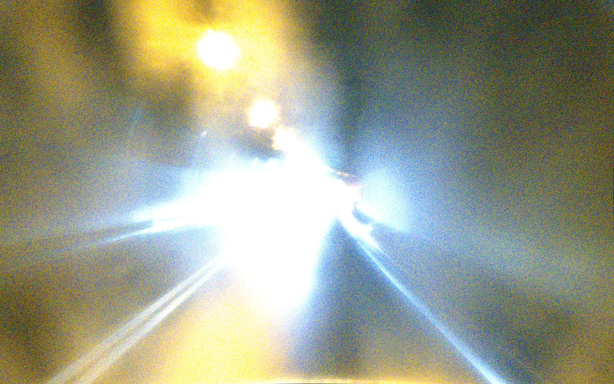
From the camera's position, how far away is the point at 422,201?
15347 mm

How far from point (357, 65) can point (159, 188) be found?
490 inches

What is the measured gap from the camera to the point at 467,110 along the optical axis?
1048 cm

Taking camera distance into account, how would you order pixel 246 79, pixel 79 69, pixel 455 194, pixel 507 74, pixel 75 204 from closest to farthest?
1. pixel 507 74
2. pixel 455 194
3. pixel 79 69
4. pixel 75 204
5. pixel 246 79

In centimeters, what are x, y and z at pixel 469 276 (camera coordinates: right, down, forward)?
(266, 141, 875)

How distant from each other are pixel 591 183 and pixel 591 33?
1667mm

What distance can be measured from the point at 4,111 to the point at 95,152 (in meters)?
5.17

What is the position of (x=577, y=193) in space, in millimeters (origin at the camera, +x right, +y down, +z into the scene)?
(3325, 52, 6477)

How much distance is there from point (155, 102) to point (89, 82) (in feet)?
17.6

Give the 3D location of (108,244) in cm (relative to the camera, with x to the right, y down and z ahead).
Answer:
(-554, 143, 1408)

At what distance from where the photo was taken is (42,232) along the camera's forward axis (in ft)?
43.8

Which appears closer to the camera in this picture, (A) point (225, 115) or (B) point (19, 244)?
(B) point (19, 244)

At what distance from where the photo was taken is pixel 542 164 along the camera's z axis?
24.4 feet

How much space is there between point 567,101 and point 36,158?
42.0 ft

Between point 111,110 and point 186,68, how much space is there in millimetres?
3575

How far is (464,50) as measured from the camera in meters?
9.99

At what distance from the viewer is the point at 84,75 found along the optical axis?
14.7 m

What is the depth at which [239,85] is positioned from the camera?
18306mm

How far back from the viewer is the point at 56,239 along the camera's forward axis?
14.1 meters

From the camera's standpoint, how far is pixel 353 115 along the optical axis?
83.0 feet

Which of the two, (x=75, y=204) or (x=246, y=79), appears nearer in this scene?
(x=75, y=204)

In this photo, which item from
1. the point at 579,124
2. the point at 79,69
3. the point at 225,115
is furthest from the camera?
the point at 225,115

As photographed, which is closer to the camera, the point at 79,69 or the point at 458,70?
the point at 458,70
